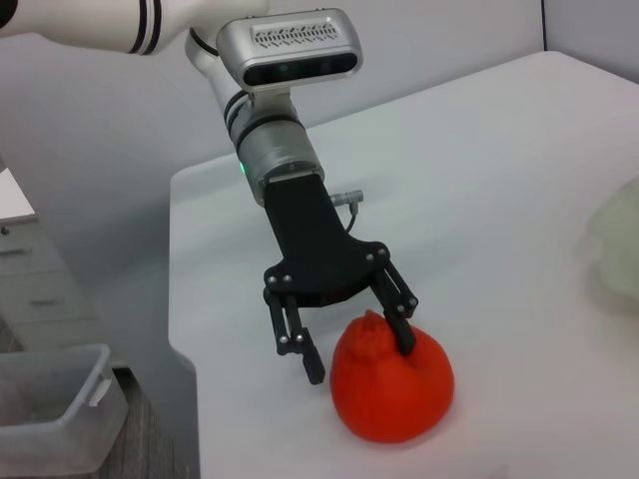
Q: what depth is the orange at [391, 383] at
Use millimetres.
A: 374 millimeters
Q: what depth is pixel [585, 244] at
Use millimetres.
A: 520 millimeters
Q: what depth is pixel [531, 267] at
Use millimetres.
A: 512 millimeters
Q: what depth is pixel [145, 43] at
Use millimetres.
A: 460 millimeters
